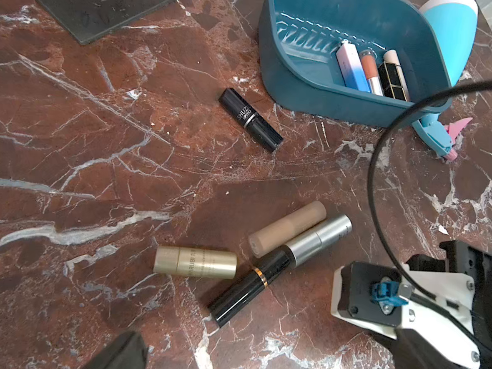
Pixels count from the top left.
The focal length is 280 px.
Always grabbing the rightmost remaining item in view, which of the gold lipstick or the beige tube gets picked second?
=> the gold lipstick
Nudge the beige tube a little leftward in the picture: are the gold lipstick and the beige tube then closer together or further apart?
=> closer together
